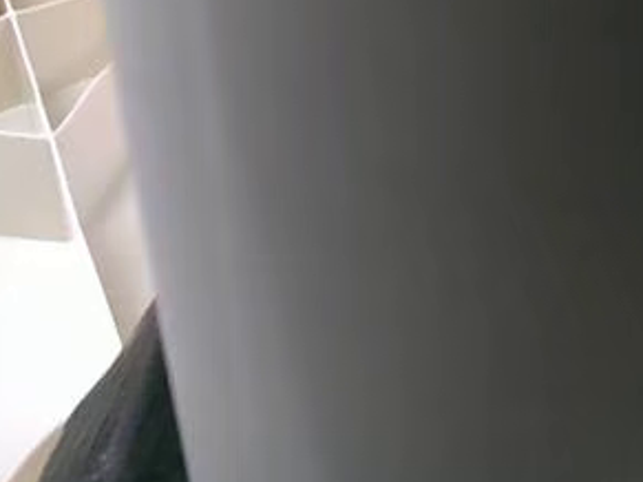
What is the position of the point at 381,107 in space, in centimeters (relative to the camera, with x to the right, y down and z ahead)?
(0.3, -0.6, 4.2)

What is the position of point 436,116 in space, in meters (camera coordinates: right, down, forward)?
(0.005, -0.006, 0.042)

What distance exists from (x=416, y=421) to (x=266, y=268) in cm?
1.2

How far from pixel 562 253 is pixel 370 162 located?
0.42 inches

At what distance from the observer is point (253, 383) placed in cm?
5.6

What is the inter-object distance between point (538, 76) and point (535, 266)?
0.010m

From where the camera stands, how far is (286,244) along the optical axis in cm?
4.9

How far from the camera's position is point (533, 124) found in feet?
0.136

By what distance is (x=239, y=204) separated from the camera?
50 millimetres

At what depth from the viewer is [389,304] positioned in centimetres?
4.8

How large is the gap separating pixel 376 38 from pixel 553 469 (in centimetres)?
2.7

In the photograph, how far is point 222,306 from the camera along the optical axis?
2.17 inches

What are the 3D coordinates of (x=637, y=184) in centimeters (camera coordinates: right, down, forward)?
(1.5, -0.3, 4.2)

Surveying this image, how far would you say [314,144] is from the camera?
0.045m

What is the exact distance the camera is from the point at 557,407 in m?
0.050

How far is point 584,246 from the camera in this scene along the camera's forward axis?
0.146 feet
